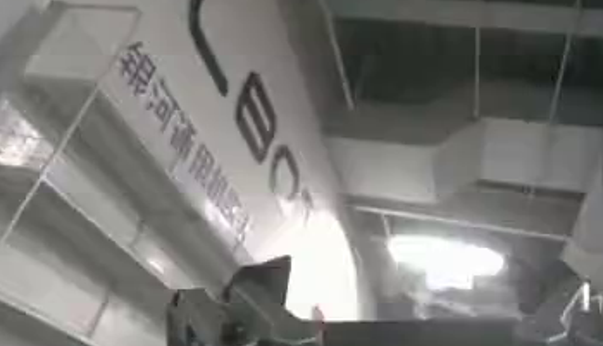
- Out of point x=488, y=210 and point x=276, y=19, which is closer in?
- Between point x=488, y=210 and point x=276, y=19, the one more in the foreground is point x=276, y=19.
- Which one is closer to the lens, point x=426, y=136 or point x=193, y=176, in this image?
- In the depth comparison of point x=426, y=136 and point x=193, y=176, the closer one is point x=193, y=176.
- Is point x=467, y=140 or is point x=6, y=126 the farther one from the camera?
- As for point x=467, y=140 and point x=6, y=126, the farther away is point x=467, y=140.
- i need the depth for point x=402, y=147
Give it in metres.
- The camera sees point x=402, y=147 at a depth of 5.12 m.
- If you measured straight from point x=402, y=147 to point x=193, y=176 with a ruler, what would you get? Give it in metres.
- The direct distance between point x=402, y=147 and point x=193, y=176 works out to 2.45 m.
